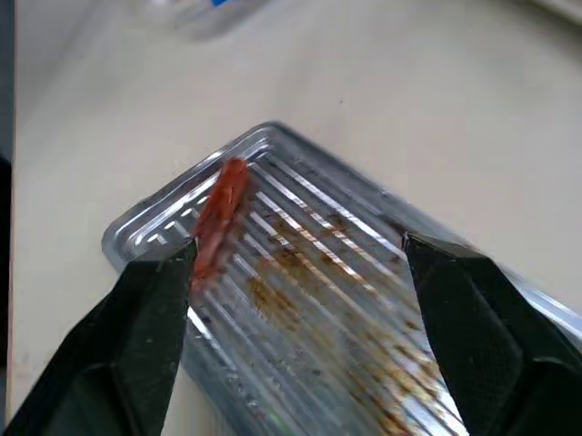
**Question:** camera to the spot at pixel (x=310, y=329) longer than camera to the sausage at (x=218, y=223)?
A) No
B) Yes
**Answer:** A

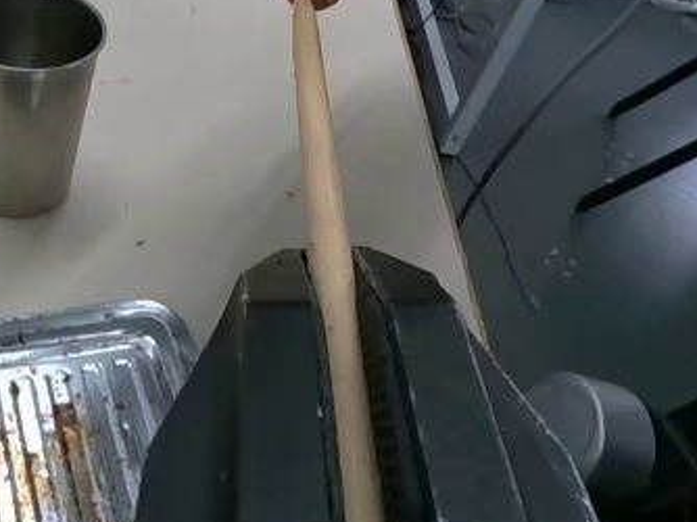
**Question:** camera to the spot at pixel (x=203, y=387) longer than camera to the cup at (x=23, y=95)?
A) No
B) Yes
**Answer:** A

